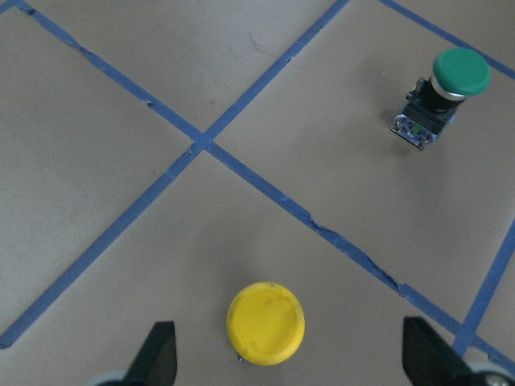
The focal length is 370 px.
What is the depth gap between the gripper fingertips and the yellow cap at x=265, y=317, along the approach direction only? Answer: Roughly 2.0 cm
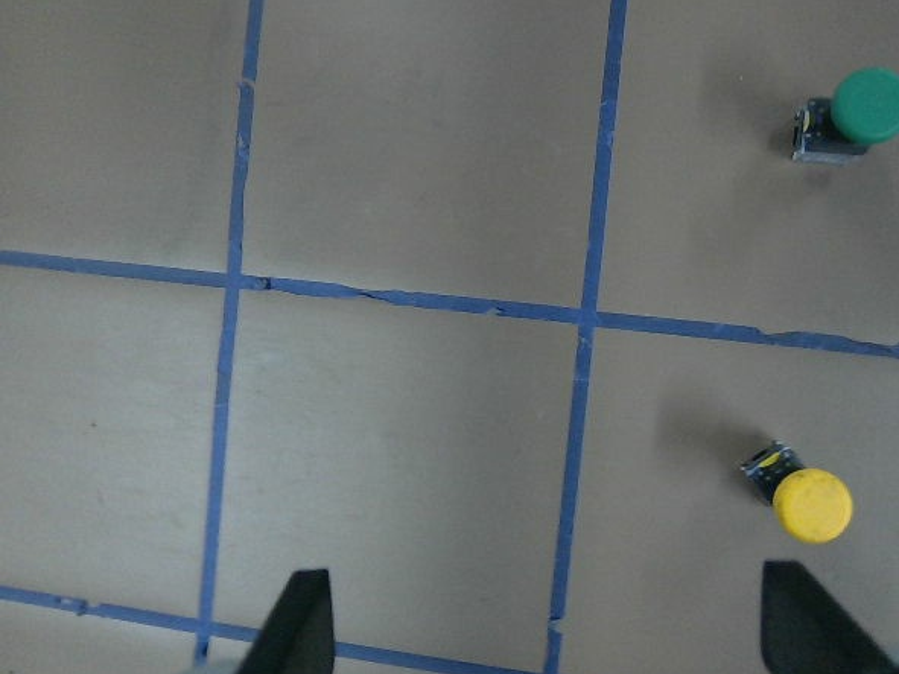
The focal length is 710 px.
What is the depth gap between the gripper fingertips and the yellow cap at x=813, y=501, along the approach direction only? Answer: Roughly 19.7 cm
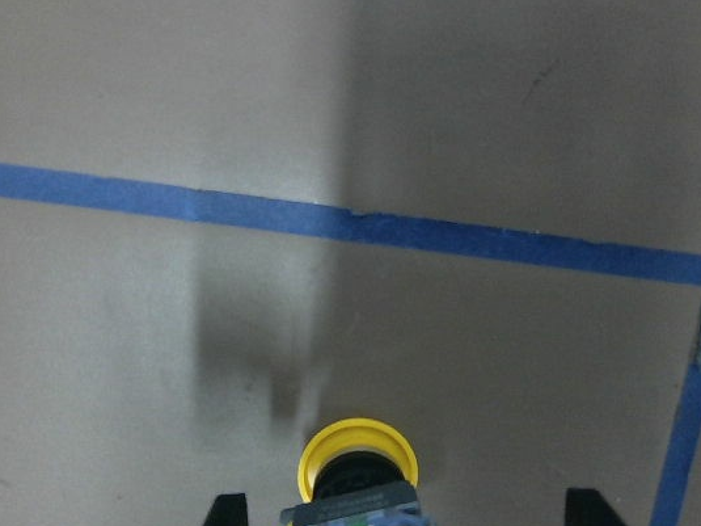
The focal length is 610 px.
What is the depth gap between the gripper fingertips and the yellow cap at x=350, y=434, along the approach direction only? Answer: Roughly 3.3 cm
